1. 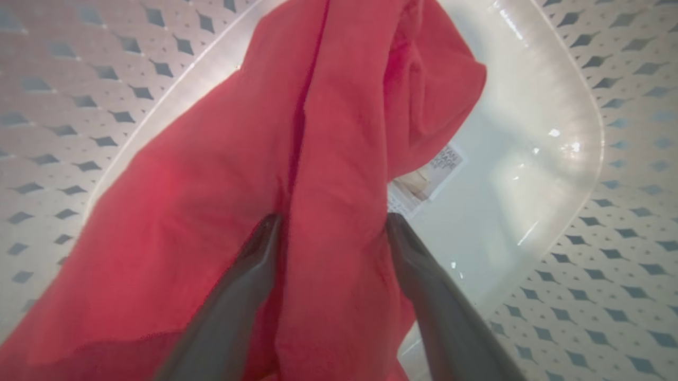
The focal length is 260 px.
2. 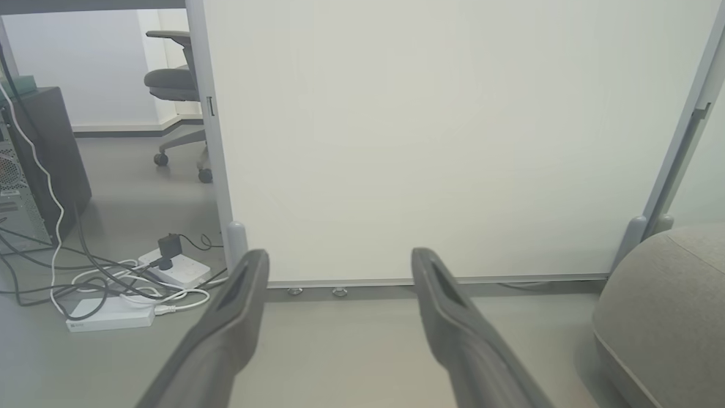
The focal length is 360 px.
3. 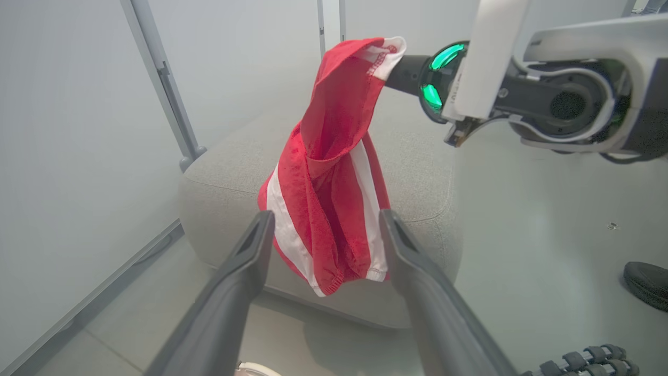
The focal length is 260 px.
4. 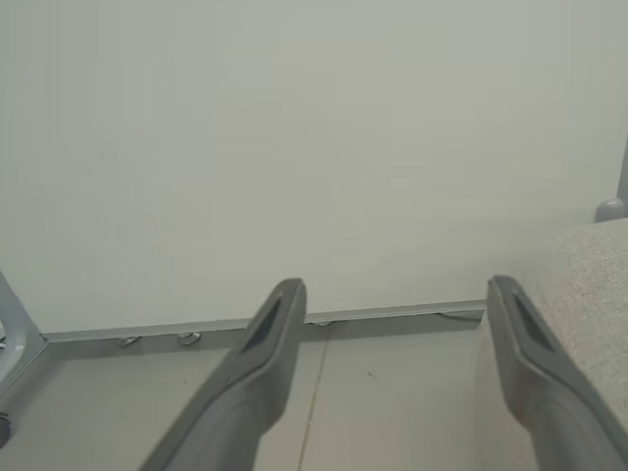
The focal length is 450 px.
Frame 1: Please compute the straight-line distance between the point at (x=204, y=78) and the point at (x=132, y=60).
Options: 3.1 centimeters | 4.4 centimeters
3.1 centimeters
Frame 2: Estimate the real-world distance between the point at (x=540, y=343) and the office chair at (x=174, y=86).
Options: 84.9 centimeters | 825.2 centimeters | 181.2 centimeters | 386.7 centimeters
181.2 centimeters
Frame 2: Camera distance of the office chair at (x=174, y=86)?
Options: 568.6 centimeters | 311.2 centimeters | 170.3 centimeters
170.3 centimeters
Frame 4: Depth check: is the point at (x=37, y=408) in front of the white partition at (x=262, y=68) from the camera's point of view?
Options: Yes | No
No
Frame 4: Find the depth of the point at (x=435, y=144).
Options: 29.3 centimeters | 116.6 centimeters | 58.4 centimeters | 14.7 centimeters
58.4 centimeters
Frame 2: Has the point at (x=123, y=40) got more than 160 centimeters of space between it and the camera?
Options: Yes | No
Yes
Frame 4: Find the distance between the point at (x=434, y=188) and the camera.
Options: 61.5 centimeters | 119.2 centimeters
61.5 centimeters
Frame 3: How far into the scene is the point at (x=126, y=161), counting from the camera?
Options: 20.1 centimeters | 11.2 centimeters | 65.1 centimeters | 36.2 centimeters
65.1 centimeters
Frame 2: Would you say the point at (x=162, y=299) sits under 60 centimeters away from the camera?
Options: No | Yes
No
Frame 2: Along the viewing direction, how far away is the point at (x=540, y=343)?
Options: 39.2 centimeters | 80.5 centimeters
80.5 centimeters
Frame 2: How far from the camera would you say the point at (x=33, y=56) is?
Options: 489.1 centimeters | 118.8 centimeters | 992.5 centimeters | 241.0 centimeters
241.0 centimeters
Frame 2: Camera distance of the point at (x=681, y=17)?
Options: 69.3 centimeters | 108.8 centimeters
69.3 centimeters
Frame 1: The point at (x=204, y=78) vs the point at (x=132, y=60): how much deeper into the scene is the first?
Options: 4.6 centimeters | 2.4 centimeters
2.4 centimeters
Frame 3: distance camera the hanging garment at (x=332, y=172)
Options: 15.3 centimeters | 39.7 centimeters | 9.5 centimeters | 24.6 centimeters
24.6 centimeters
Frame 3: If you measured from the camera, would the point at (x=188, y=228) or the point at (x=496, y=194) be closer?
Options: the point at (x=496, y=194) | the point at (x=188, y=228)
the point at (x=188, y=228)
